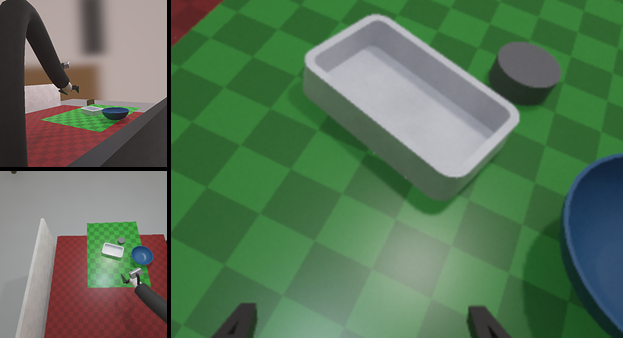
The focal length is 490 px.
> If I'm looking through this camera, how far away is the cylinder @ [523, 74]? [inches]
16.6 inches
> Estimate depth: the surface at [460, 331]. [inches]
12.2 inches
> Give the depth of the tray @ [410, 104] relative to the camera. [inches]
15.9 inches
